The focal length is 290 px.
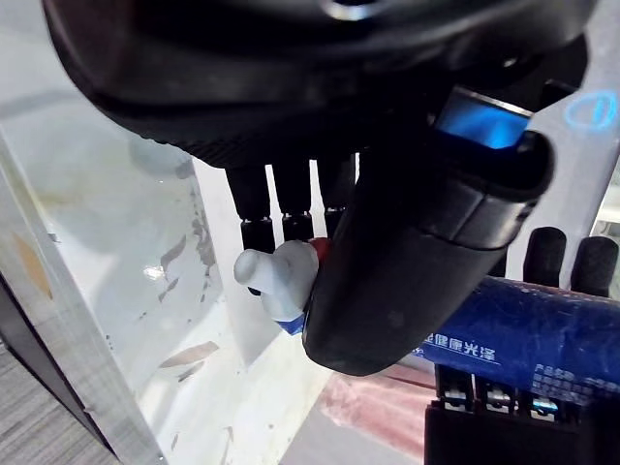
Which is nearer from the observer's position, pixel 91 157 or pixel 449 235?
pixel 449 235

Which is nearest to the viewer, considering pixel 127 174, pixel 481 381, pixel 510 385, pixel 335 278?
pixel 335 278

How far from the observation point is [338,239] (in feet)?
0.24

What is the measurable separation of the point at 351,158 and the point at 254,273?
0.06 m

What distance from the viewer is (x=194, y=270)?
0.24 metres

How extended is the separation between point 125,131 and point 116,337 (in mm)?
131

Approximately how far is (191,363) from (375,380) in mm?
581

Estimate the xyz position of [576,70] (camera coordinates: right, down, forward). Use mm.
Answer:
(42, -29, 48)

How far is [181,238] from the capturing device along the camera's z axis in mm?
221

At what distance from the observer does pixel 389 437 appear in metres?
0.74

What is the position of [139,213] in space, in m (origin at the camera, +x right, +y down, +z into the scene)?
(-0.118, -0.020, 0.188)

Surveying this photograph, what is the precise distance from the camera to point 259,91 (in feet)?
0.17

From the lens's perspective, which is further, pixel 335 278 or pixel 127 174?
pixel 127 174

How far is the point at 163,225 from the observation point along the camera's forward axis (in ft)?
0.67

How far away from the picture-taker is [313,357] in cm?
9.7

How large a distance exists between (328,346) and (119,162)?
165 millimetres

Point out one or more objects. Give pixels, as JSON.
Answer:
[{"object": "white cap", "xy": [276, 277]}]

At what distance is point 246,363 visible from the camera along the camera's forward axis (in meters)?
0.34
